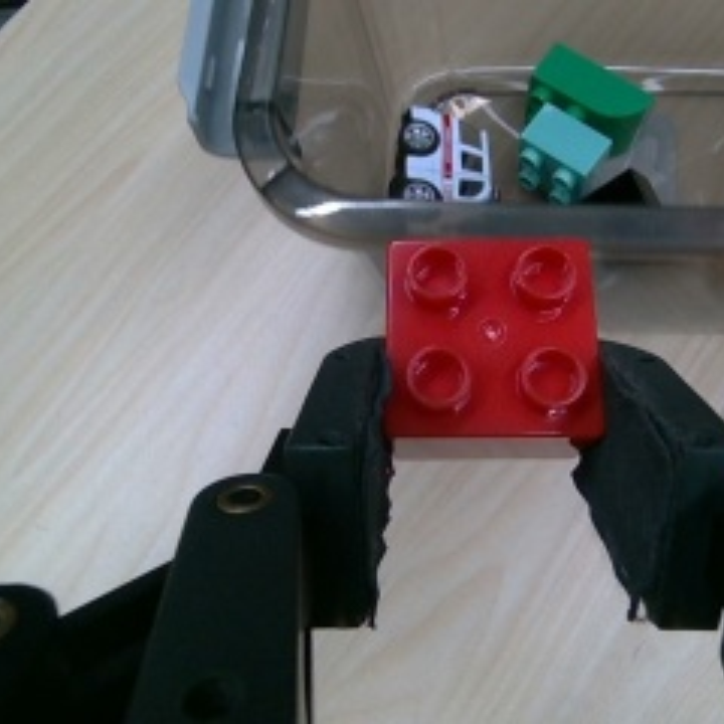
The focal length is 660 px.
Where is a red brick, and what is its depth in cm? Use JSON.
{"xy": [490, 342], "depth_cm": 10.1}
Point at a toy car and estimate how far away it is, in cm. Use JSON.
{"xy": [444, 149], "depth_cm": 25.4}
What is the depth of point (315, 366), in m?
0.280
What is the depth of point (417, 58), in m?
0.311
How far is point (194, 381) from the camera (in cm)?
28.2
